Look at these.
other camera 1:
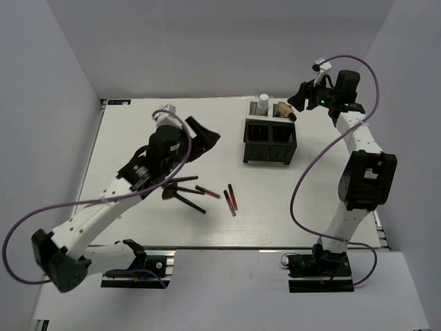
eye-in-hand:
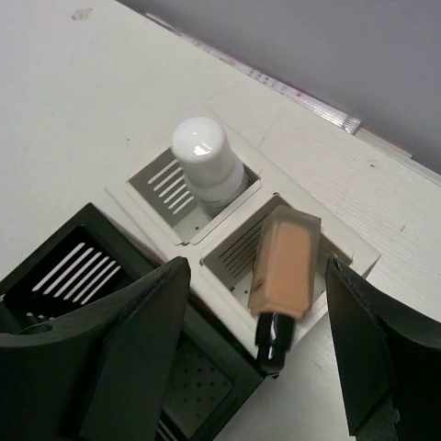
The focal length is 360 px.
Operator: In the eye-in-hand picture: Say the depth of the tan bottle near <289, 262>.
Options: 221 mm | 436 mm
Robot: 221 mm
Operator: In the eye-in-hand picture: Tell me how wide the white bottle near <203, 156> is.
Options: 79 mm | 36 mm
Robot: 36 mm
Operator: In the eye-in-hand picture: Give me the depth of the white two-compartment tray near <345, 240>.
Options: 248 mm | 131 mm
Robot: 248 mm
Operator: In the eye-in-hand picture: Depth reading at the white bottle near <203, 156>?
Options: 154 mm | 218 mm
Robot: 218 mm
